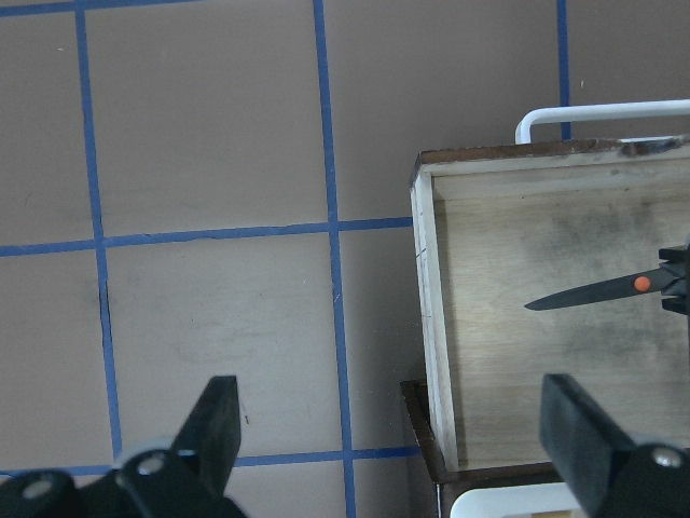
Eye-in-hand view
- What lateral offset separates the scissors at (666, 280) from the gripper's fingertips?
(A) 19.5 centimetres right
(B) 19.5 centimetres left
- A
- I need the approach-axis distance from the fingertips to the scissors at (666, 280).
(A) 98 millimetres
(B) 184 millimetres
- B
